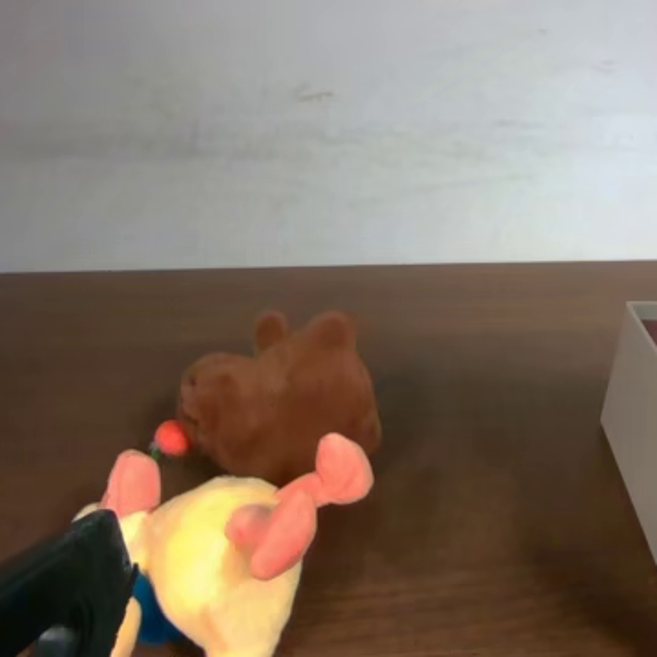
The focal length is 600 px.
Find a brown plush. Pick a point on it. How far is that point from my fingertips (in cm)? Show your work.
Where the fingertips would meet: at (410, 539), depth: about 9.5 cm
Brown plush: at (271, 400), depth: about 32.3 cm
Ahead = object depth - fingertip depth = 32.3 - 9.5 = 22.8 cm
Right of the fingertips: about -7.8 cm
Down from the fingertips: about 0.5 cm
Straight-line distance = sqrt(ahead^2 + right^2 + down^2) = sqrt(22.8^2 + (-7.8)^2 + 0.5^2) = 24.1 cm
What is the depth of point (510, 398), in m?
0.426
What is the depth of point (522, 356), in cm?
47.6
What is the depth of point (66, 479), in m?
0.346
